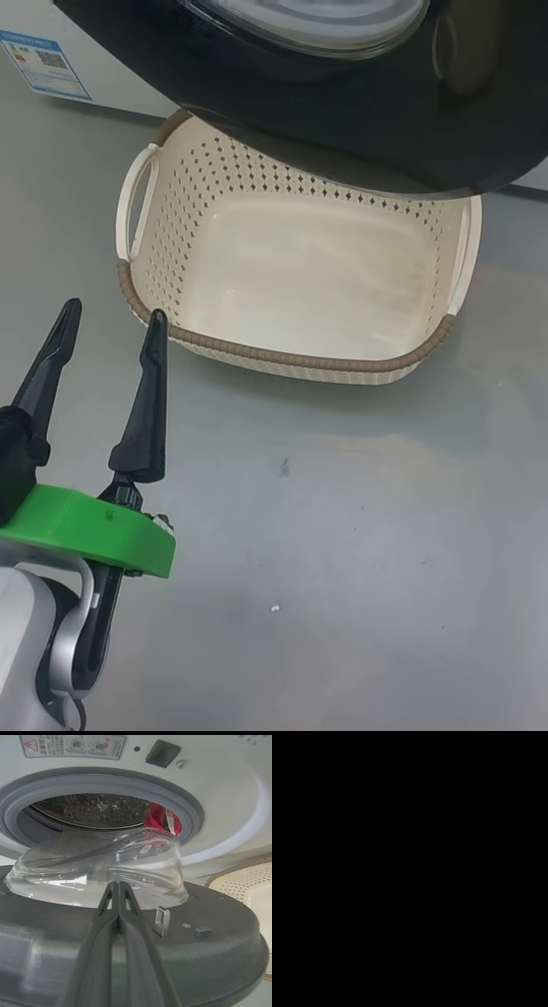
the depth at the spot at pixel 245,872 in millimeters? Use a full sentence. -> In this image, the depth of the spot at pixel 245,872 is roughly 426 millimeters.
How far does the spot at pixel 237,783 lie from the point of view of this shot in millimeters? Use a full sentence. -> The camera sees the spot at pixel 237,783 at a depth of 198 millimeters.
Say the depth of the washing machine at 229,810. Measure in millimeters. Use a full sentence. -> From the look of it, the washing machine at 229,810 is 250 millimeters from the camera.
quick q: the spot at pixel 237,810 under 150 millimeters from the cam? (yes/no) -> no
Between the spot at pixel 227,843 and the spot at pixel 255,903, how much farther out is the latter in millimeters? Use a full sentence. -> From the camera, the spot at pixel 255,903 is more distant than the spot at pixel 227,843 by 161 millimeters.
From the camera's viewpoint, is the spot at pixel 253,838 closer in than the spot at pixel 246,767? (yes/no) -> no
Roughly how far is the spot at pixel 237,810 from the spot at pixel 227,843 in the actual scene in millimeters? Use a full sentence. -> The spot at pixel 237,810 and the spot at pixel 227,843 are 108 millimeters apart.
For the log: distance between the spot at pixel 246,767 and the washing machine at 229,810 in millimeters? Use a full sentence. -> The direct distance between the spot at pixel 246,767 and the washing machine at 229,810 works out to 79 millimeters.
